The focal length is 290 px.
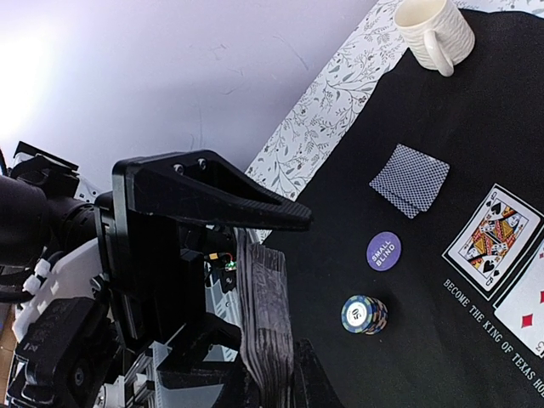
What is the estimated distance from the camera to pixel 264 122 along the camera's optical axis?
2.323 ft

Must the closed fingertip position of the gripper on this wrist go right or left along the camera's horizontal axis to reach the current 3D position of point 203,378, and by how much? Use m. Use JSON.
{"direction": "left", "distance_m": 0.042}

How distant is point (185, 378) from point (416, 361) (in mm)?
220

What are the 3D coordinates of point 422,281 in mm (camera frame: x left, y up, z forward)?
(-155, -82, 267)

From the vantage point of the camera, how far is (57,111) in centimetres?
53.2

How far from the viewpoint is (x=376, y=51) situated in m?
0.470

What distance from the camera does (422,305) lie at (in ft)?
0.841

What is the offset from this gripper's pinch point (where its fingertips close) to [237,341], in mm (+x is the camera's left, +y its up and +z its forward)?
(26, -40, 85)

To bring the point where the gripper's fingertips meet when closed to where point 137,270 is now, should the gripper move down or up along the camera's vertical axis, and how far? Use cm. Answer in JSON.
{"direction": "up", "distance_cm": 1.9}

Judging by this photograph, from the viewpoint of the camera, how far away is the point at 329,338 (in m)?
0.329

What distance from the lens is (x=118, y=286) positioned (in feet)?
0.438

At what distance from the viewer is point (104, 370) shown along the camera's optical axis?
0.317 ft

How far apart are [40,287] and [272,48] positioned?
65.3 centimetres

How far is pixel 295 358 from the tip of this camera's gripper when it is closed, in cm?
2.1

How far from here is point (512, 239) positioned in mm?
203

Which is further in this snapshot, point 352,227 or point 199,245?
point 199,245

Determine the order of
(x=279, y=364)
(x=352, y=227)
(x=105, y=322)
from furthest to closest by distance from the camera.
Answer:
(x=352, y=227) → (x=105, y=322) → (x=279, y=364)

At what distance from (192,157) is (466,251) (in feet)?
0.856

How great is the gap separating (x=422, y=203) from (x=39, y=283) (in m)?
0.341

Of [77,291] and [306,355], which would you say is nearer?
[306,355]

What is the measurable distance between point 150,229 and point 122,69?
1.891 feet

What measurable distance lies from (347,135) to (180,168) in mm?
371

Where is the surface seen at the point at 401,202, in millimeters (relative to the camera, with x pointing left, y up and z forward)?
(-152, 0, 323)

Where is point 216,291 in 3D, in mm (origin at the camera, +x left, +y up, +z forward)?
(121, -186, 583)

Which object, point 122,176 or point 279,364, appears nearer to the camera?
point 279,364

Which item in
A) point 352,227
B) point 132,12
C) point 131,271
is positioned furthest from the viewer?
point 132,12

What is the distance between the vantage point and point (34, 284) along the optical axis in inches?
3.51
